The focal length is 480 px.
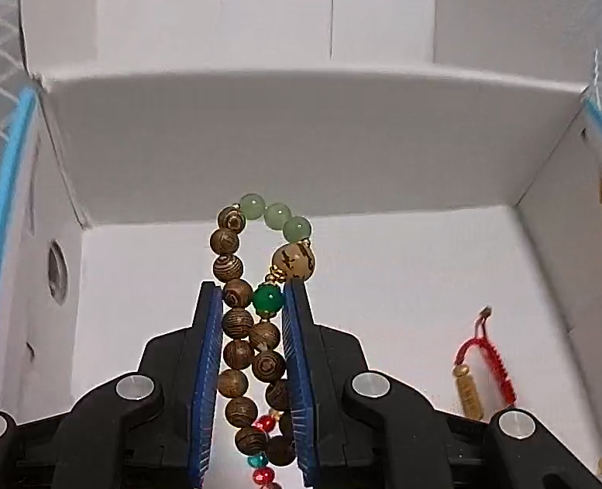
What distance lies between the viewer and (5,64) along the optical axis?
0.35m

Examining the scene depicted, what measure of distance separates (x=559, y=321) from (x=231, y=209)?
28.0 centimetres

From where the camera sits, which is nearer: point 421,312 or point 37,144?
point 37,144

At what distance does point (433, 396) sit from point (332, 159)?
153mm

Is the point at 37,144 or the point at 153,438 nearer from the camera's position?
the point at 153,438

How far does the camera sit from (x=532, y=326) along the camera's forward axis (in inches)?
11.89

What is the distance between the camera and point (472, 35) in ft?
1.29

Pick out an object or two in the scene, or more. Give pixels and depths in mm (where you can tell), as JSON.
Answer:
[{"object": "brown wooden bead bracelet", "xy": [246, 343]}, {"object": "open white box", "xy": [316, 111], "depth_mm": 242}, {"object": "red cord charm", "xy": [483, 363]}]

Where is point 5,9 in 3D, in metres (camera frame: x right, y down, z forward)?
(-0.325, -0.254, 0.405)

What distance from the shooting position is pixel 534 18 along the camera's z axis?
30.8 cm

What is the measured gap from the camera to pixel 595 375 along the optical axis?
0.28 m

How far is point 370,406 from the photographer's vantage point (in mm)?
74

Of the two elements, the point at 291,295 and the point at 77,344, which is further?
the point at 77,344

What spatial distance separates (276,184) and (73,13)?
0.19 metres

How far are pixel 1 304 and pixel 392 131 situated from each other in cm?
21.7

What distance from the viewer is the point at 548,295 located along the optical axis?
318mm

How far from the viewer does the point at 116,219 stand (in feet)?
0.93

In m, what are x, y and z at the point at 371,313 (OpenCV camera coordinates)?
(0.044, 0.043, 0.290)
